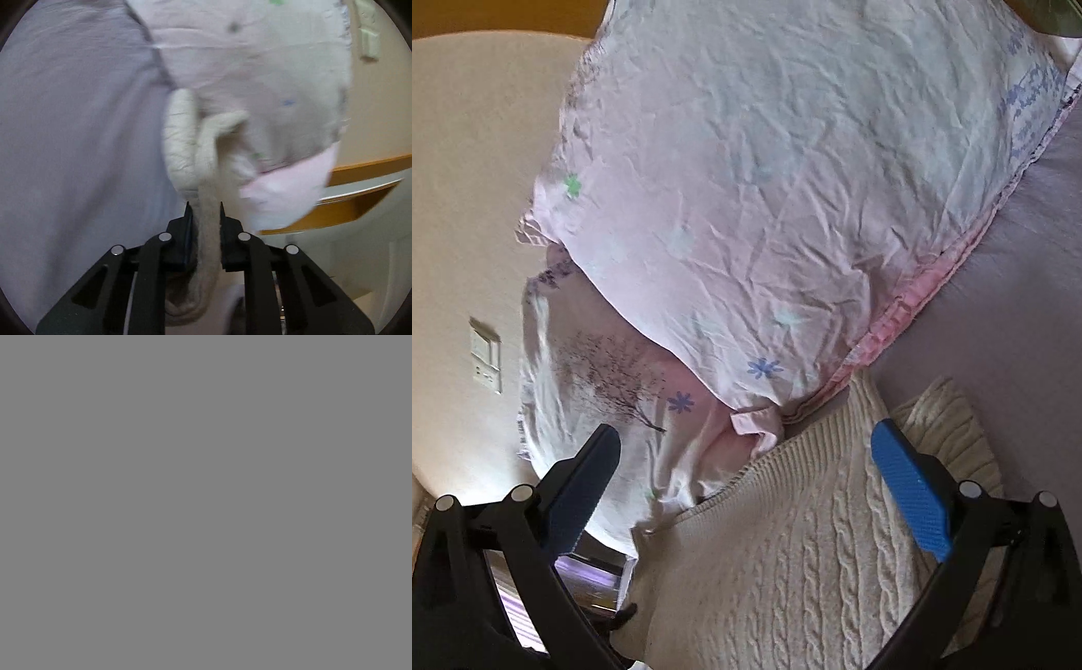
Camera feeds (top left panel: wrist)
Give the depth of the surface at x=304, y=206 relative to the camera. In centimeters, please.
49.3 cm.

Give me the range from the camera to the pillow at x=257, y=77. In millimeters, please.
166 mm.

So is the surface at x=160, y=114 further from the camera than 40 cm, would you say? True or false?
False.

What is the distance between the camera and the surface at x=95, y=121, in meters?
0.090 m.

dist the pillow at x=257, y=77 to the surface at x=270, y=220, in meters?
0.542 m.

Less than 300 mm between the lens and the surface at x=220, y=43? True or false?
True.

